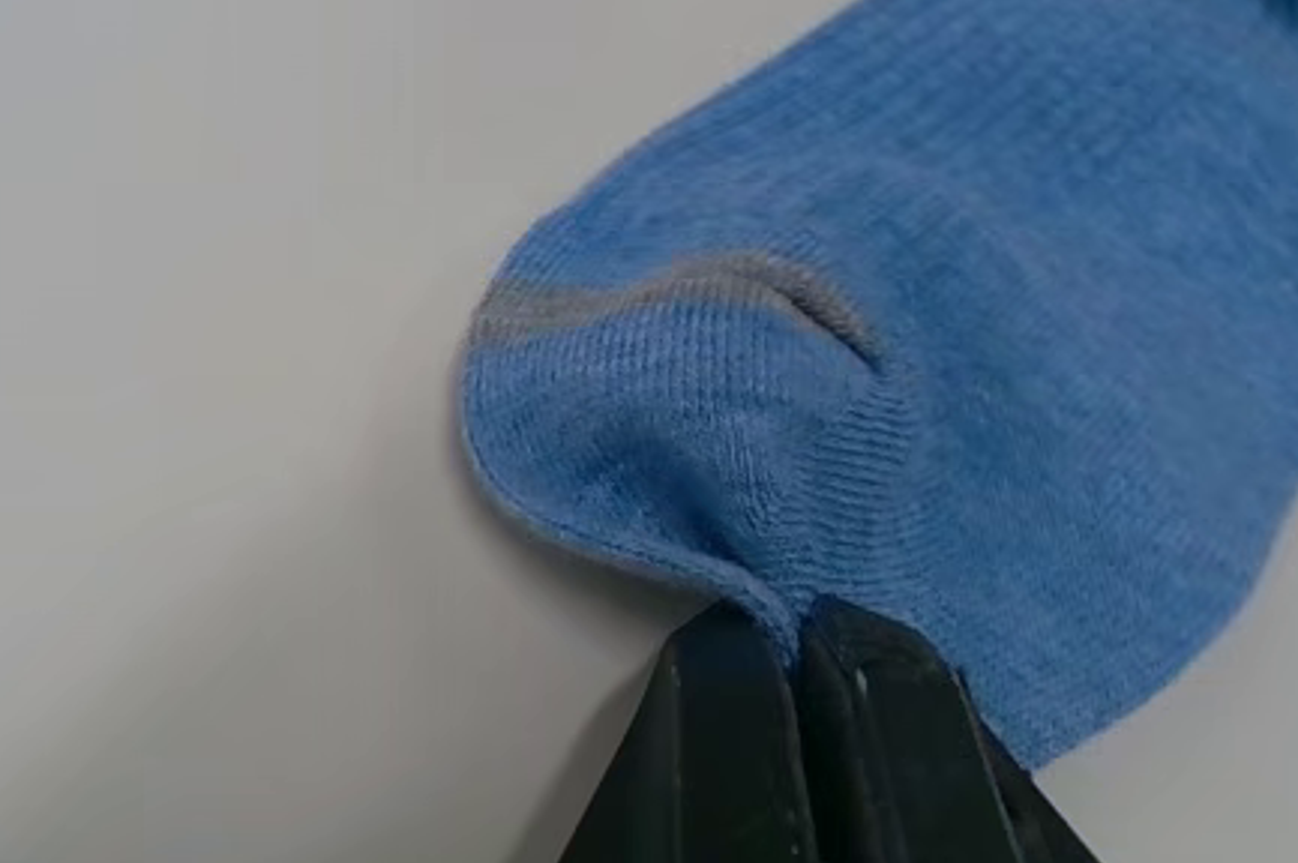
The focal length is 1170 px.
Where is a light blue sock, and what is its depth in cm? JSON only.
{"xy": [975, 331], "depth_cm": 11.2}
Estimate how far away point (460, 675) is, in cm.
10.1
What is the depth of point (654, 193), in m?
0.11
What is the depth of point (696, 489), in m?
0.09
